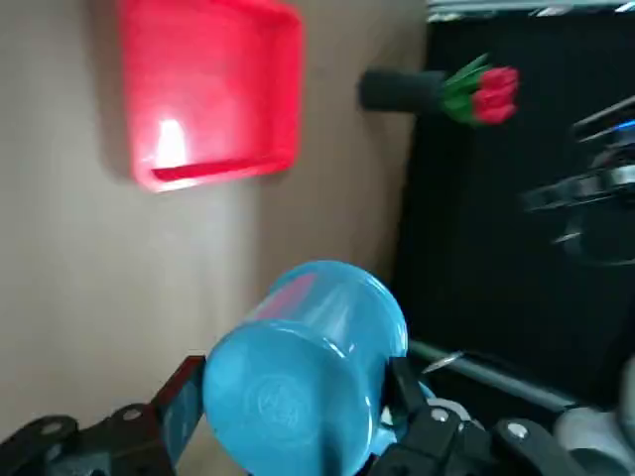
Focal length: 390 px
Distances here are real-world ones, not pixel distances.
Operator: Please give distance of the point at (439, 247) from the point at (383, 388).
Robot: 125.6 centimeters
Operator: Please give distance of the point at (37, 360) from the point at (91, 319).
Robot: 7.0 centimeters
Operator: Please give distance of the point at (392, 262) from the point at (332, 250).
Robot: 49.5 centimeters
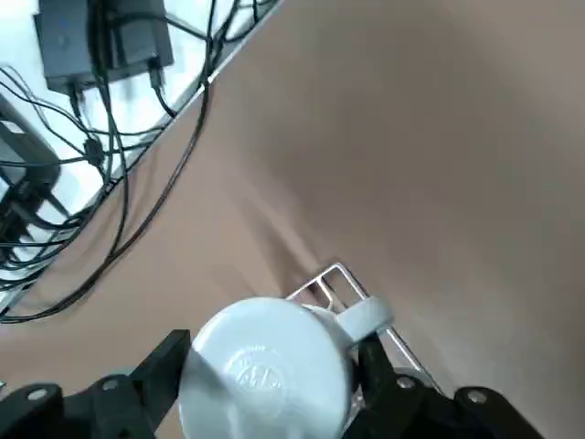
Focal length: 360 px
Operator: Please give distance of the point at (389, 231) from the point at (258, 216).
Robot: 13.8 centimeters
Operator: Please give distance of the point at (154, 156) from the point at (258, 195).
Robot: 13.5 centimeters
Operator: Please give distance of the point at (520, 334) from the point at (309, 72).
Robot: 32.3 centimeters
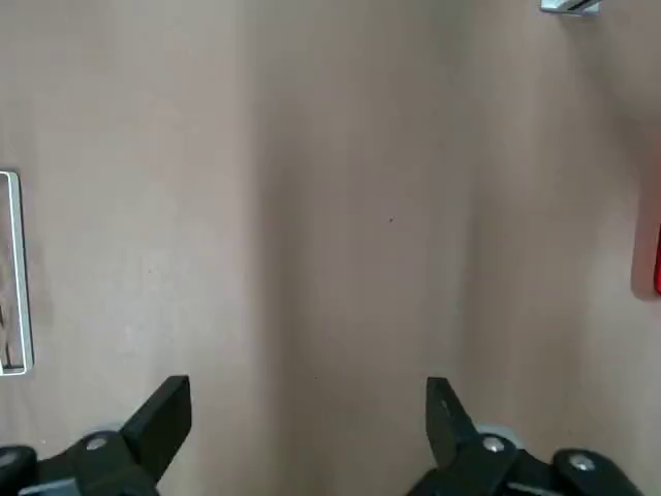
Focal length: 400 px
Operator: Please give distance of the point at (621, 417) from the point at (397, 265).
Robot: 46.2 centimeters
Operator: Please give distance of the point at (16, 361) from the point at (108, 41).
Robot: 37.5 centimeters
Operator: Please give distance of the point at (102, 180) from the point at (87, 141).
Robot: 4.4 centimeters
